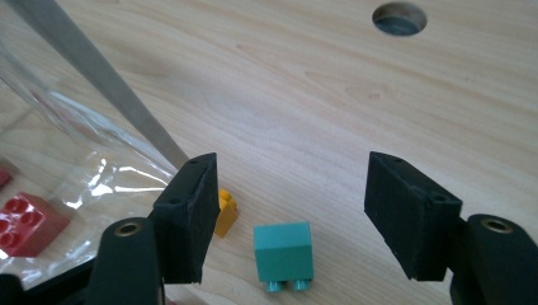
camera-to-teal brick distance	14.9 cm.
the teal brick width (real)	3.1 cm.
